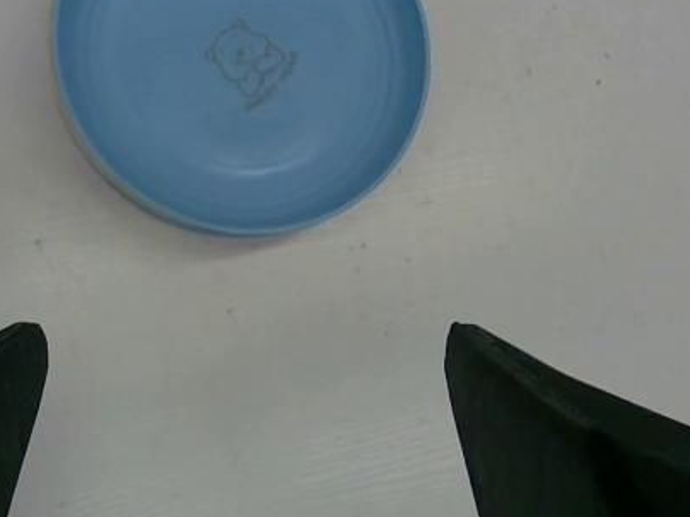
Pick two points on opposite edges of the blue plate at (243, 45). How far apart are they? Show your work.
Physical span: about 20.3 cm
Edges: (53, 49), (427, 49)
Span in the image = 427 - 53 = 374 px
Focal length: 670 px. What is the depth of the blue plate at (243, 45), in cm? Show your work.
Depth = focal length * physical span / span in the image = 670 * 20.3 / 374 = 36.4 cm
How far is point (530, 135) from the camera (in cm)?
44.5
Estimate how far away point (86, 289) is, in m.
0.41
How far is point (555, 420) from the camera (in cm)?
9.4
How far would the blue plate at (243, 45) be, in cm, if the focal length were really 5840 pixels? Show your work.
Depth = focal length * physical span / span in the image = 5840 * 20.3 / 374 = 317.0 cm
